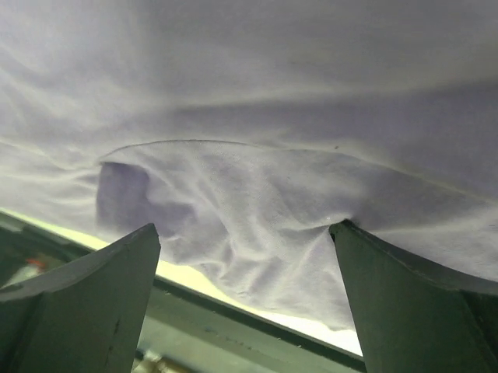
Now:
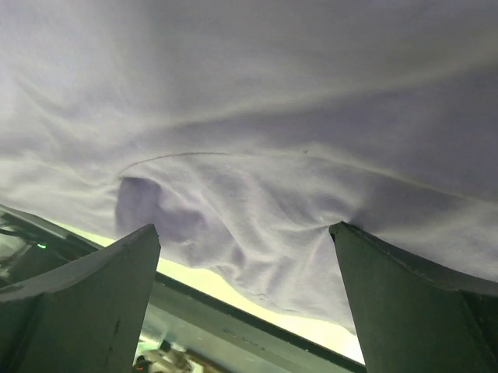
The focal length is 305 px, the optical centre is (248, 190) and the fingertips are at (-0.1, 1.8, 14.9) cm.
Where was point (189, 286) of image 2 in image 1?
[173, 282]
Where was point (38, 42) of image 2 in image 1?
out of view
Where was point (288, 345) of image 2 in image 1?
[278, 341]
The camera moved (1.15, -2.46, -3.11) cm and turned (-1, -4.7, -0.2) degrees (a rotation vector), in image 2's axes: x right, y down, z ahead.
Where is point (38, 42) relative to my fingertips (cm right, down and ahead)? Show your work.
Match in image 1: out of view, so can't triangulate
Depth ≈ 14.9 cm
Right of the camera ≈ -10.4 cm
Down from the camera ≈ -7.3 cm
Offset = (right, down, depth) - fingertips = (-10.4, -7.3, 14.9) - (-0.1, 1.8, 14.9) = (-10.3, -9.1, 0.0) cm
Is that point where the fingertips would close? no
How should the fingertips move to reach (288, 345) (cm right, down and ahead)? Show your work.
Match in image 1: (278, 341)
Lens distortion: small
With the camera's turn undone = (278, 341) rotated by (1, 4.7, 0.2) degrees = (303, 336)
Parallax in x = 303 - 288 = 15 px
Pixels from centre = 303 - 248 = 55 px
Depth = (focal length × move right - pixels from centre × move ahead) / parallax = (305 × 1.15 - 55 × (-3.11)) / 15 = (350.75 - (-171.05)) / 15 = 521.8 / 15 = 34.8 cm
Right of the camera ≈ 4.6 cm
Down from the camera ≈ 17.9 cm
Offset = (right, down, depth) - fingertips = (4.6, 17.9, 34.8) - (-0.1, 1.8, 14.9) = (4.7, 16.1, 19.9) cm
Is that point where the fingertips would close? no
